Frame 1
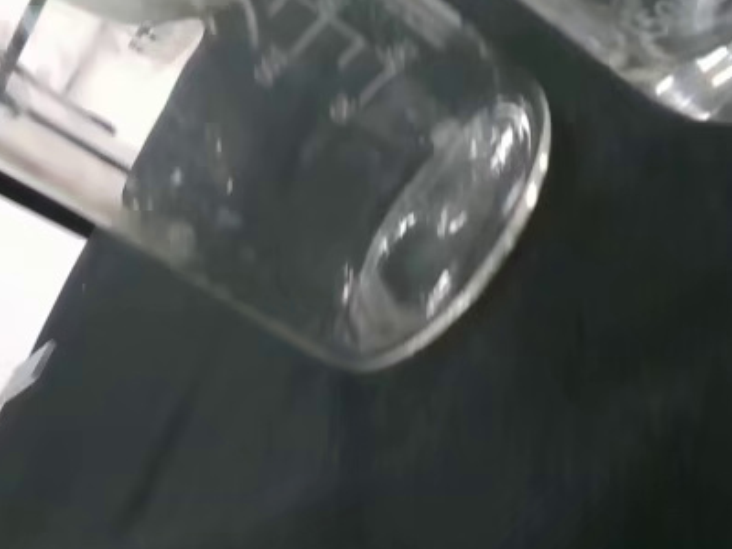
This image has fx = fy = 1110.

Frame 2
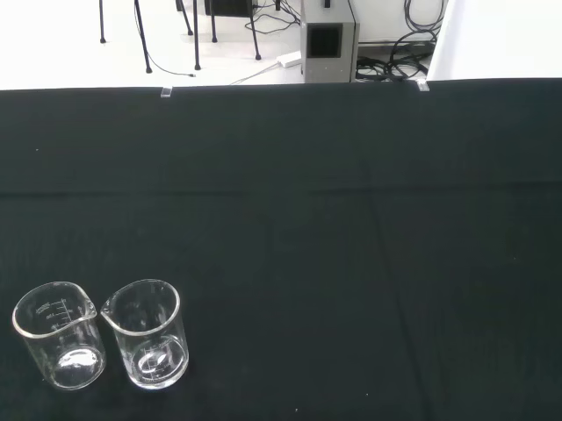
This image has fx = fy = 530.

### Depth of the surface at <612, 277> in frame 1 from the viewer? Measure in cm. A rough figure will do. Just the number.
15

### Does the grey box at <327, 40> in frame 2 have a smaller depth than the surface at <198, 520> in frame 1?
no

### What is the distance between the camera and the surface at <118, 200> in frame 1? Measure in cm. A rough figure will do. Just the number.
17

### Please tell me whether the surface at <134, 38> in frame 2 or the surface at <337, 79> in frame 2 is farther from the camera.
surface at <134, 38> in frame 2

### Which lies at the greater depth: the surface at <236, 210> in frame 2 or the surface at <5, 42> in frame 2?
surface at <5, 42> in frame 2

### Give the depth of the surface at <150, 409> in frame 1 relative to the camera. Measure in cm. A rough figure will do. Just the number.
30

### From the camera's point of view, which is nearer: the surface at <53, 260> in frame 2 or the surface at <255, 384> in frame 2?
surface at <255, 384> in frame 2

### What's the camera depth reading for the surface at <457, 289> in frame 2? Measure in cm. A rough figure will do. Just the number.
66

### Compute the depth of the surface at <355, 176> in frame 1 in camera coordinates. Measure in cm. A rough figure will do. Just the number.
19

